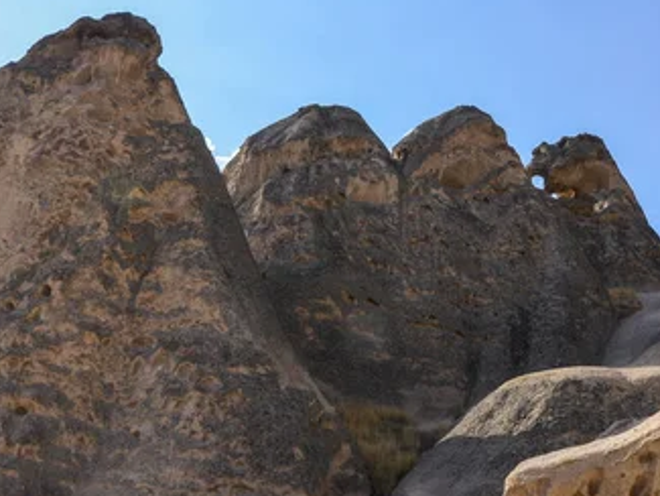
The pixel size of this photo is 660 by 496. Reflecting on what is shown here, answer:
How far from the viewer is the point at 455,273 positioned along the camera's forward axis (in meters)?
21.3

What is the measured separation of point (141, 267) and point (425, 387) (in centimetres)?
522

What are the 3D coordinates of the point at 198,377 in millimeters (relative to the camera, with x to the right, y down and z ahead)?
(-1398, 1368, 14088)

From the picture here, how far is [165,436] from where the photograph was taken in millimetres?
13649

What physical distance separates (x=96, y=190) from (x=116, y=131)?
1086 millimetres

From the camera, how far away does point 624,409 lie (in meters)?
14.3

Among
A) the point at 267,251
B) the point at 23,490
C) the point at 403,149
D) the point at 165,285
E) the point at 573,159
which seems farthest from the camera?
the point at 573,159

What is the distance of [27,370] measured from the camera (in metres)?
13.9

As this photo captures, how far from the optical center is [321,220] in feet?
68.2

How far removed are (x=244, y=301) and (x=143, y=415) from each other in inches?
81.4

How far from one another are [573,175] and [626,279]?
4.90 meters

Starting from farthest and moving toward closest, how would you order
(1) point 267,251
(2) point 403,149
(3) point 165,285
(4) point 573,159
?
1. (4) point 573,159
2. (2) point 403,149
3. (1) point 267,251
4. (3) point 165,285

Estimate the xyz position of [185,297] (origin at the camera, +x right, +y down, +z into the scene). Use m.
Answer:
(-1.61, 0.56, 14.93)

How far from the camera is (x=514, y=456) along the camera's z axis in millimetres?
14220

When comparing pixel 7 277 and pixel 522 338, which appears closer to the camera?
pixel 7 277

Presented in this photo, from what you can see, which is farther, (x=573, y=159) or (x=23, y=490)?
(x=573, y=159)

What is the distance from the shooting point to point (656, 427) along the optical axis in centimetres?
1048

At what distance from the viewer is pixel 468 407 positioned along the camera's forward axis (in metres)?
18.7

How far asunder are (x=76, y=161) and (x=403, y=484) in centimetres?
557

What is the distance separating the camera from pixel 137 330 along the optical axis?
14720mm

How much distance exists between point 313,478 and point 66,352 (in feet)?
9.73

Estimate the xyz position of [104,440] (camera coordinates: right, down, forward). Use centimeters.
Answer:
(-233, 198, 1373)

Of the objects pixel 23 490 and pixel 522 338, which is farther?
pixel 522 338
